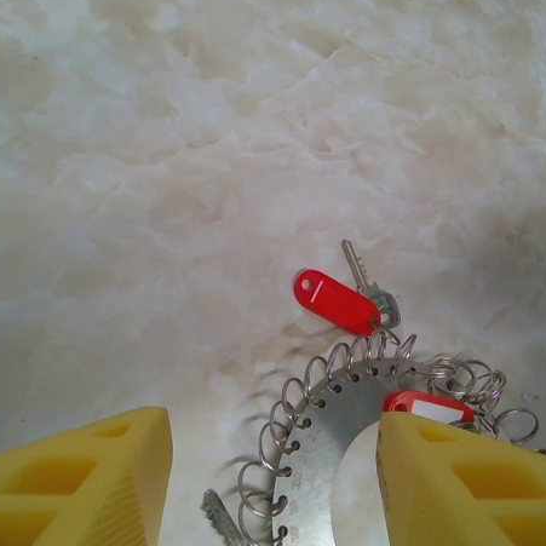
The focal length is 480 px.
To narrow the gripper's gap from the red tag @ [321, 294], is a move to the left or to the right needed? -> right
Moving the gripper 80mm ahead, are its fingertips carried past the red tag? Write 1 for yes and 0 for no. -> 0
